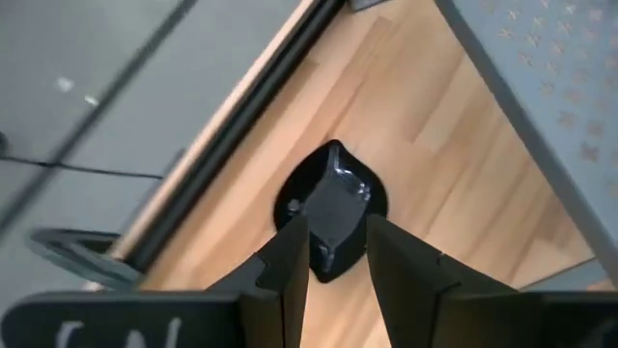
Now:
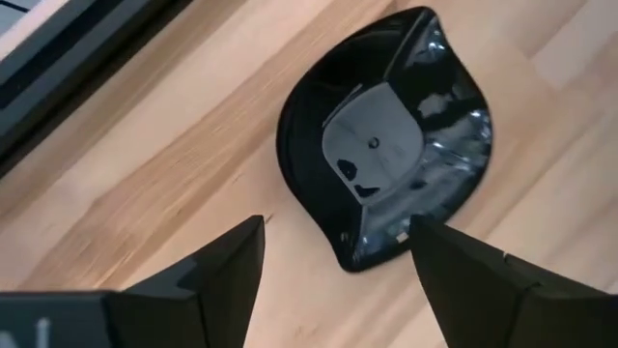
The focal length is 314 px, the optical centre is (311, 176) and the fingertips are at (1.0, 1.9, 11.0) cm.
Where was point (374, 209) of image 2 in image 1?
[334, 250]
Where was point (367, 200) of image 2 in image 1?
[331, 246]
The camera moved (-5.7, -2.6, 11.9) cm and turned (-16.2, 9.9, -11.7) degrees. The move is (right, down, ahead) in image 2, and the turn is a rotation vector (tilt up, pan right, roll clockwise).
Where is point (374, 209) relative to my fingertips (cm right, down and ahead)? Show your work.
Same point in image 1: (334, 250)
Lens distortion: small
With the camera's turn undone = (334, 250) rotated by (16.2, -9.9, 11.7) degrees = (274, 158)
Disparity in x = 274 − 374 = -100 px
Pixels from centre = 274 − 311 = -37 px
Depth = (focal length × move right − pixels from centre × move ahead) / disparity = (314 × (-5.7) − (-37) × 11.9) / (-100) = (-1789.8 − (-440.3)) / (-100) = -1349.5 / (-100) = 13.5 cm
Right of the camera = (x − centre x) × depth / focal length = (374 − 311) × 13.5 / 314 = 2.7 cm
Down from the camera = (y − centre y) × depth / focal length = (209 − 176) × 13.5 / 314 = 1.4 cm
From the fingertips = (right, down, depth) − fingertips = (2.7, 1.4, 13.5) − (1.0, 1.9, 11.0) = (1.7, -0.5, 2.5) cm
Between the fingers? no
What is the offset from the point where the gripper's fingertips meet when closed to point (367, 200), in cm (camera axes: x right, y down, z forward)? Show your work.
Same point in image 1: (331, 246)
Lens distortion: small
With the camera's turn undone = (331, 246) rotated by (16.2, -9.9, 11.7) degrees = (271, 154)
Disparity in x = 271 − 367 = -96 px
Pixels from centre = 271 − 311 = -40 px
Depth = (focal length × move right − pixels from centre × move ahead) / disparity = (314 × (-5.7) − (-40) × 11.9) / (-96) = (-1789.8 − (-476)) / (-96) = -1313.8 / (-96) = 13.7 cm
Right of the camera = (x − centre x) × depth / focal length = (367 − 311) × 13.7 / 314 = 2.4 cm
Down from the camera = (y − centre y) × depth / focal length = (200 − 176) × 13.7 / 314 = 1.0 cm
From the fingertips = (right, down, depth) − fingertips = (2.4, 1.0, 13.7) − (1.0, 1.9, 11.0) = (1.4, -0.9, 2.7) cm
Between the fingers? no
